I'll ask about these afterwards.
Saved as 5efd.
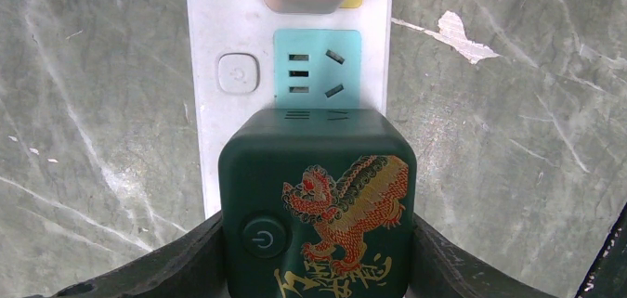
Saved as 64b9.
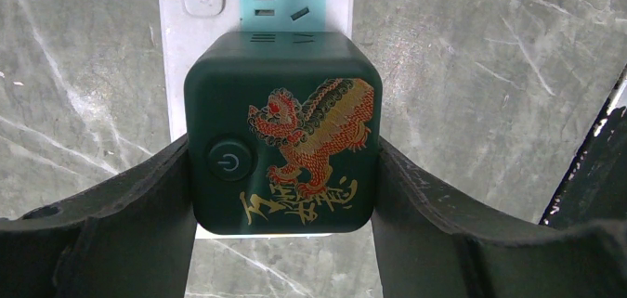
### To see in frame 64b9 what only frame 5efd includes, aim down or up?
up

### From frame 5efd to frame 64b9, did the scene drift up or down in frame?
up

